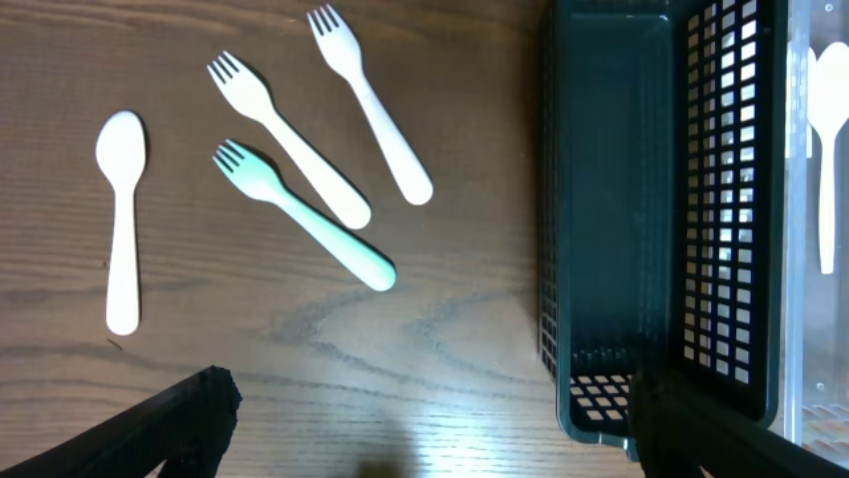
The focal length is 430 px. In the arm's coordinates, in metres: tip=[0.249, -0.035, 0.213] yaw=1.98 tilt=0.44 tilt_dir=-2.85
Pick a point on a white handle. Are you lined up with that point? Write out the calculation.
White handle: at (346, 203)
Going straight down, the gripper lands at: (410, 279)
Error right in the picture ≈ -0.046 m
Error up in the picture ≈ 0.055 m
Picture right, in the arm's axes = (cos(yaw), sin(yaw)) = (cos(1.98), sin(1.98)) = (-0.398, 0.917)
Picture up, in the arm's axes = (-sin(yaw), cos(yaw)) = (-0.917, -0.398)
Move = error right × picture right + error up × picture up = -0.046 × (-0.398, 0.917) + 0.055 × (-0.917, -0.398) = (-0.032, -0.064) m
Goal = tip + move = (0.249, -0.035) + (-0.032, -0.064) = (0.217, -0.099) m
Length of the move = √((-0.032)² + (-0.064)²) = 0.072 m
Lined up (within 0.02 m)? 0.072 ≥ 0.02, so no
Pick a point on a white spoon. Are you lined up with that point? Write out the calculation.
White spoon: at (120, 152)
Going straight down, the gripper lands at: (410, 279)
Error right in the picture ≈ -0.208 m
Error up in the picture ≈ 0.090 m
Picture right, in the arm's axes = (cos(yaw), sin(yaw)) = (cos(1.98), sin(1.98)) = (-0.398, 0.917)
Picture up, in the arm's axes = (-sin(yaw), cos(yaw)) = (-0.917, -0.398)
Move = error right × picture right + error up × picture up = -0.208 × (-0.398, 0.917) + 0.090 × (-0.917, -0.398) = (0.000, -0.227) m
Goal = tip + move = (0.249, -0.035) + (0.000, -0.227) = (0.249, -0.262) m
Length of the move = √(0.000² + (-0.227)²) = 0.227 m
Lined up (within 0.02 m)? 0.227 ≥ 0.02, so no
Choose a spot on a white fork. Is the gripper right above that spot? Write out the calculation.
White fork: at (243, 88)
Going straight down, the gripper lands at: (410, 279)
Error right in the picture ≈ -0.120 m
Error up in the picture ≈ 0.136 m
Picture right, in the arm's axes = (cos(yaw), sin(yaw)) = (cos(1.98), sin(1.98)) = (-0.398, 0.917)
Picture up, in the arm's axes = (-sin(yaw), cos(yaw)) = (-0.917, -0.398)
Move = error right × picture right + error up × picture up = -0.120 × (-0.398, 0.917) + 0.136 × (-0.917, -0.398) = (-0.077, -0.164) m
Goal = tip + move = (0.249, -0.035) + (-0.077, -0.164) = (0.172, -0.199) m
Length of the move = √((-0.077)² + (-0.164)²) = 0.181 m
Lined up (within 0.02 m)? 0.181 ≥ 0.02, so no
